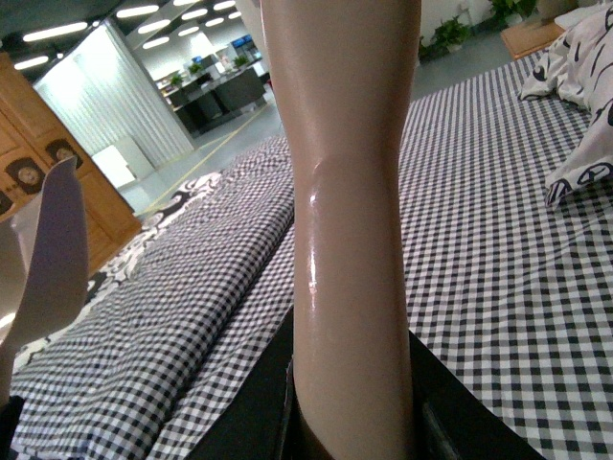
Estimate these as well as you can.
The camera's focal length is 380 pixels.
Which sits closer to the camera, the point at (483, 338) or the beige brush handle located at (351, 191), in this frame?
That would be the beige brush handle located at (351, 191).

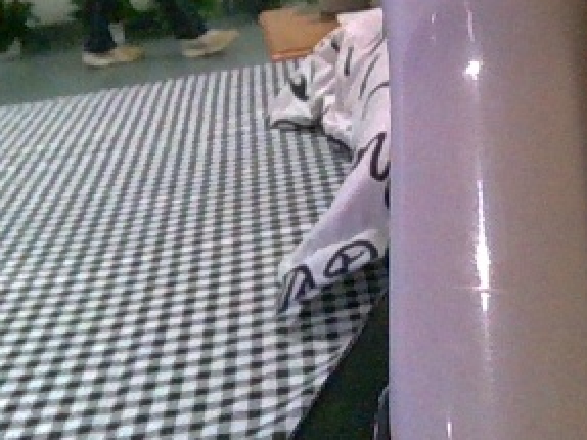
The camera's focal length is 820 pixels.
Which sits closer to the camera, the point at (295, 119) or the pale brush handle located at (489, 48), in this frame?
That would be the pale brush handle located at (489, 48).

